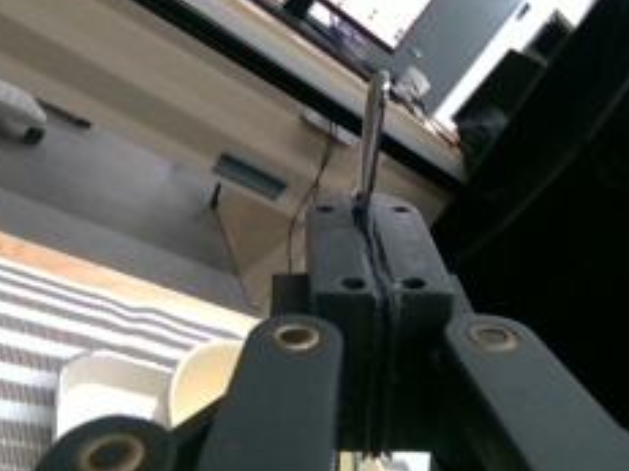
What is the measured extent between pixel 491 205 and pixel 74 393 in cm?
127.2

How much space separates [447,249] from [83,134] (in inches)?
50.87

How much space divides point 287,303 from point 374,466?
239mm

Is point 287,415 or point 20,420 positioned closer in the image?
point 287,415

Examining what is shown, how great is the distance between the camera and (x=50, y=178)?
5.395 feet

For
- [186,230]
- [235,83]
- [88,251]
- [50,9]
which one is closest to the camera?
[50,9]

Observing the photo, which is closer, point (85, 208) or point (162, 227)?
point (85, 208)

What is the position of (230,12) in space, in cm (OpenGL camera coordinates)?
(-17.9, 47.4, -122.6)

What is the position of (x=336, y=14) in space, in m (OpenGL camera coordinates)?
(0.065, 0.663, -1.747)

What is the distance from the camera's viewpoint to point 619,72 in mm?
1308

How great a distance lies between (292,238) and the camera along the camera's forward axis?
171.7 cm

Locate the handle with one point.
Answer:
(371, 134)

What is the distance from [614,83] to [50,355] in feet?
4.42

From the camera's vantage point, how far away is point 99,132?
82.12 inches

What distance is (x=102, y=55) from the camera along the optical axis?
4.127 feet

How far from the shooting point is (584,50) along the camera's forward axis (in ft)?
4.30

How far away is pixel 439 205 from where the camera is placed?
181.7 cm

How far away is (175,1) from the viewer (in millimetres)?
938
